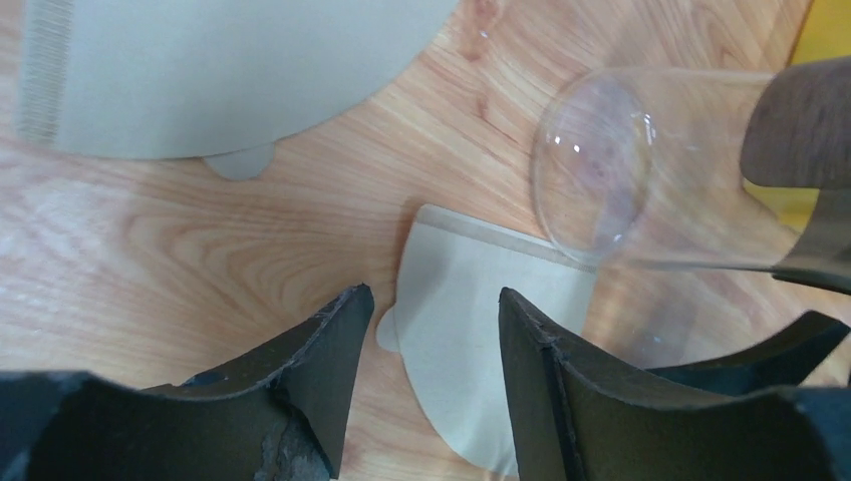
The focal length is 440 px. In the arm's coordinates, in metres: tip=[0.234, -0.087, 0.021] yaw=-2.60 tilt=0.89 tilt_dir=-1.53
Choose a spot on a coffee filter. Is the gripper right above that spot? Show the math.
Coffee filter: pixel (472, 351)
Spot straight below the gripper: (406, 285)
Gap right in the picture ≈ 0.032 m
Gap up in the picture ≈ -0.033 m
Picture right, in the arm's axes = (cos(yaw), sin(yaw)) = (cos(-2.60), sin(-2.60)) = (-0.857, -0.516)
Picture up, in the arm's axes = (-sin(yaw), cos(yaw)) = (0.516, -0.857)
Move = gap right × picture right + gap up × picture up = 0.032 × (-0.857, -0.516) + (-0.033) × (0.516, -0.857) = (-0.044, 0.012) m
Target = tip + move = (0.234, -0.087) + (-0.044, 0.012) = (0.190, -0.075) m
Distance to move = √((-0.044)² + 0.012²) = 0.046 m
Lined up (within 0.02 m)? 0.046 ≥ 0.02, so no
